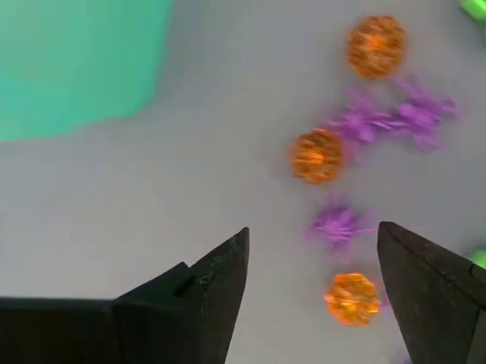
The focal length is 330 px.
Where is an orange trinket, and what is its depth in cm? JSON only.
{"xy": [353, 302], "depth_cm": 15.6}
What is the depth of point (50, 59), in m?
0.17
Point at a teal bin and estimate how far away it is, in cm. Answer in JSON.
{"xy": [59, 57], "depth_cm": 16.4}
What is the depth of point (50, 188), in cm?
18.0
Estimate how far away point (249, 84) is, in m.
0.15
